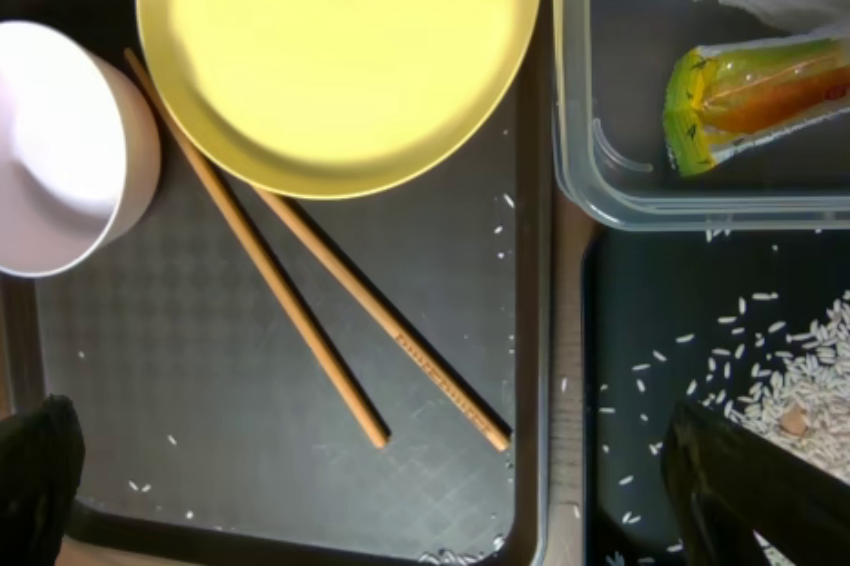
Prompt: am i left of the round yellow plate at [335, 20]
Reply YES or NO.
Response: NO

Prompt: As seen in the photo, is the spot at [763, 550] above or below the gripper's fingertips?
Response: In the photo, the spot at [763, 550] is below the gripper's fingertips.

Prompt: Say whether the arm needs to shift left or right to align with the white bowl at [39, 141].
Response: It's left for the white bowl at [39, 141].

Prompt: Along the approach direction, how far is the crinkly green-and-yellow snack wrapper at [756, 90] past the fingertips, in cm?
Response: Something like 15.0 centimeters.

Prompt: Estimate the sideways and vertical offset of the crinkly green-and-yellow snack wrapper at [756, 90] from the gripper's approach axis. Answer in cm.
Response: You'd move 14.5 centimeters right and 3.0 centimeters up.

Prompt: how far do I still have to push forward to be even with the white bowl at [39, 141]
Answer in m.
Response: Around 0.245 meters forward.

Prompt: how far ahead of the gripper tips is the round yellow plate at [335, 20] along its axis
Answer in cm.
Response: Roughly 21.8 centimeters ahead of the tips.

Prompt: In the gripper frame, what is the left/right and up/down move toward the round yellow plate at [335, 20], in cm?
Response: It's 1.5 centimeters left and 4.8 centimeters up.

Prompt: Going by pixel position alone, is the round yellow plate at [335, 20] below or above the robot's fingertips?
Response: The round yellow plate at [335, 20] appears above the robot's fingertips in the image.

